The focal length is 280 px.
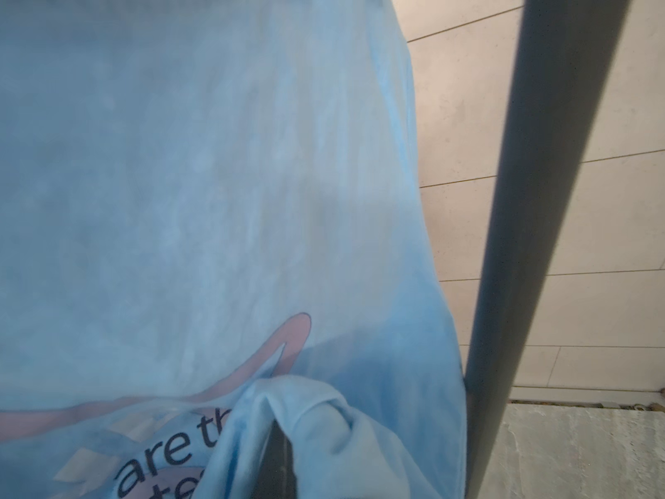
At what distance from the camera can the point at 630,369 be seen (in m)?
0.439

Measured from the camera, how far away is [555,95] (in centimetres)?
7.7

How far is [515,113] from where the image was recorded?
3.31 inches

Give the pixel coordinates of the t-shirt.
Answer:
(172, 193)

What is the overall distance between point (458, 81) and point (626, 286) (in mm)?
320

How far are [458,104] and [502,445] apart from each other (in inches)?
16.47

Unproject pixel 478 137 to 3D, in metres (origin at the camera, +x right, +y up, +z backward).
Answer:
(0.148, 0.106, -0.317)

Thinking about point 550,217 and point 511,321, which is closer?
point 550,217

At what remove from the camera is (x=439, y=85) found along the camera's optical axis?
29.6 cm

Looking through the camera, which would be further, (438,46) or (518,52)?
(438,46)

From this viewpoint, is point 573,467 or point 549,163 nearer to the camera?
point 549,163

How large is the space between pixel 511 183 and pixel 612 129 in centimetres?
31.8

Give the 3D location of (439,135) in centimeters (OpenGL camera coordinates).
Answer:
(11.0, 11.0, -31.7)

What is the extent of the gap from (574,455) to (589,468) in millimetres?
16

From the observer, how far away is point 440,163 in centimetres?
33.0

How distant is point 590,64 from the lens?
73 millimetres

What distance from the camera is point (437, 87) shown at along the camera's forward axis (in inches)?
11.67

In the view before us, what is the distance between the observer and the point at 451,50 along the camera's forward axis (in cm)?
28.3
